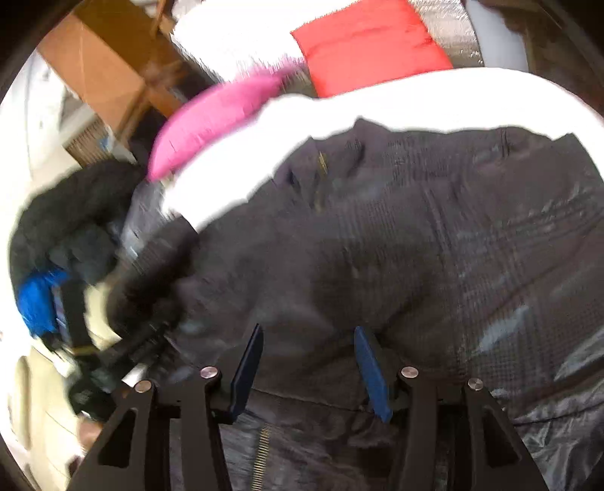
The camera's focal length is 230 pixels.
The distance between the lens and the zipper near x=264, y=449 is 11 centimeters.
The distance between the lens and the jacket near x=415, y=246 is 12 centimeters.
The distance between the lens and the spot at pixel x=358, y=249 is 15 centimeters.
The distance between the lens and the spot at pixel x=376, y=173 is 18 centimeters.
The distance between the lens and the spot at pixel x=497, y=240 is 9 centimeters.
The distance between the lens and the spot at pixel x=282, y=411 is 12 centimeters.
